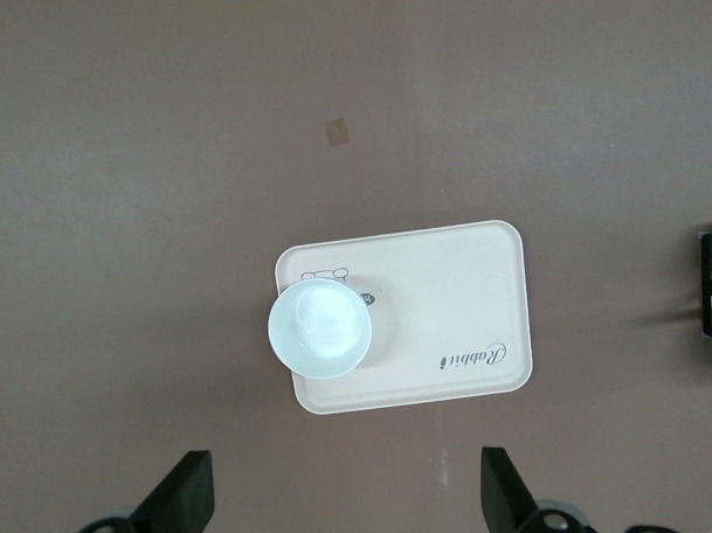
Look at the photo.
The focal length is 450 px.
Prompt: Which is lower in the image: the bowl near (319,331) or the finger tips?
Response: the finger tips

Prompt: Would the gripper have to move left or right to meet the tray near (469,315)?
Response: right

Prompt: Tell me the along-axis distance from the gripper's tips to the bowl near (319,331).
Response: 15.6 in

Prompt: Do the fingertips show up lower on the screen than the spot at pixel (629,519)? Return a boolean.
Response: false

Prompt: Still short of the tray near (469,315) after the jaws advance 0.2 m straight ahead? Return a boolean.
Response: true

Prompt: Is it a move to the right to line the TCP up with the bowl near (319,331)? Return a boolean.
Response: false

